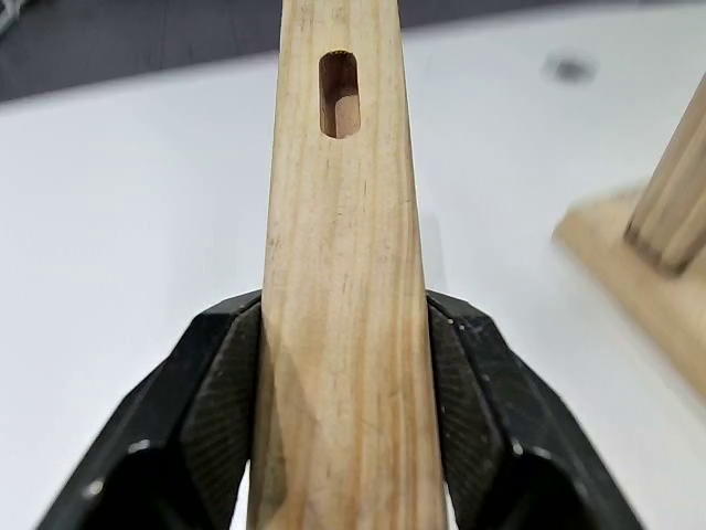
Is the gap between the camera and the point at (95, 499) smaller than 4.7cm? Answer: nope
